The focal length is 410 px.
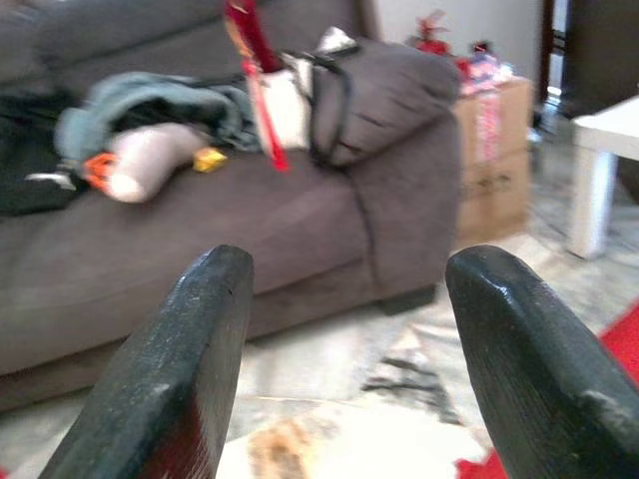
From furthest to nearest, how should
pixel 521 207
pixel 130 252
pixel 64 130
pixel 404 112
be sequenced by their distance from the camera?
pixel 521 207 → pixel 64 130 → pixel 130 252 → pixel 404 112

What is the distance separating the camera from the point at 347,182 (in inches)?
31.21

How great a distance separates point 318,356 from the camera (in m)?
0.953

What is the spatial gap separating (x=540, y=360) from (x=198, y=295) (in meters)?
0.057

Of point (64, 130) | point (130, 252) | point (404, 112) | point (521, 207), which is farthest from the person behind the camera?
point (521, 207)

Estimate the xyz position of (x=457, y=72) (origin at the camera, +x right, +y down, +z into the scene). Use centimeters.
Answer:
(24.6, -30.7, 72.7)

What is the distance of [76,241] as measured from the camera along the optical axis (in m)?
0.818

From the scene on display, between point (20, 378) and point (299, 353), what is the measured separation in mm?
616

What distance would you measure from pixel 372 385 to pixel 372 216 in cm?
35.6

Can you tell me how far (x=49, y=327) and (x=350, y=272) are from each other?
2.071 feet

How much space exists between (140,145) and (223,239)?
241 mm

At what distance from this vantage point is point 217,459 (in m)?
0.074

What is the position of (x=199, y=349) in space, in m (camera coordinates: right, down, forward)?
(-0.019, 0.016, 0.061)

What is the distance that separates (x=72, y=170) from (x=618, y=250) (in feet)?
4.484

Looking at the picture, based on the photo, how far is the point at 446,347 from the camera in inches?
34.84

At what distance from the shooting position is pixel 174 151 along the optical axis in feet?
2.696

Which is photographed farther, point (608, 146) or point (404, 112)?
point (608, 146)

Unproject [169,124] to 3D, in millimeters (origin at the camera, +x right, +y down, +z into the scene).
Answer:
(-318, -245, 842)

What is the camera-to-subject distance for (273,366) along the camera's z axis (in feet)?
3.153

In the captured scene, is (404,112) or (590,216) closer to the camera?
(404,112)

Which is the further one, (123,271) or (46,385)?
(46,385)

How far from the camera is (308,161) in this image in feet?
2.692

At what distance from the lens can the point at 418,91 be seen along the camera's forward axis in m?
0.691
